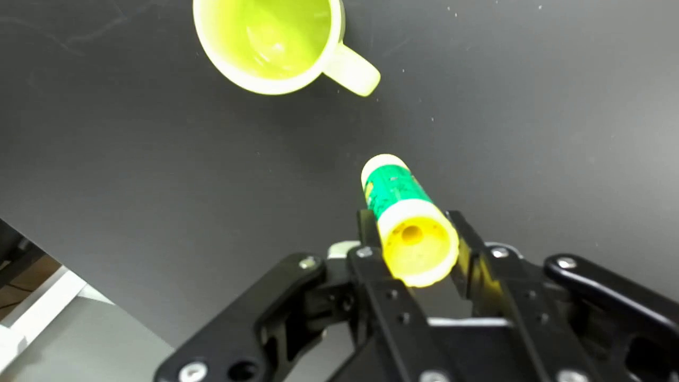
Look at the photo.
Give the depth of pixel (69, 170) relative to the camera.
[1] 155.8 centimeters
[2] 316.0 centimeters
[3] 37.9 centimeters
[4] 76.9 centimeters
3

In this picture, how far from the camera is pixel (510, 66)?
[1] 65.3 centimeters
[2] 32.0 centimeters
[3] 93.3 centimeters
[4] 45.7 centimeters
2

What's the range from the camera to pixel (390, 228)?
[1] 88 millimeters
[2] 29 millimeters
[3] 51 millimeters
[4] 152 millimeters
4

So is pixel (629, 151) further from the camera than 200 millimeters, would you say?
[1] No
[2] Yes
2

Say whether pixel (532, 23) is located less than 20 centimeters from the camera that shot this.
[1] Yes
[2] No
2

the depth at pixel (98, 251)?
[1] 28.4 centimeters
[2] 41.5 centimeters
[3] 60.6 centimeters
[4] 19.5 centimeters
2

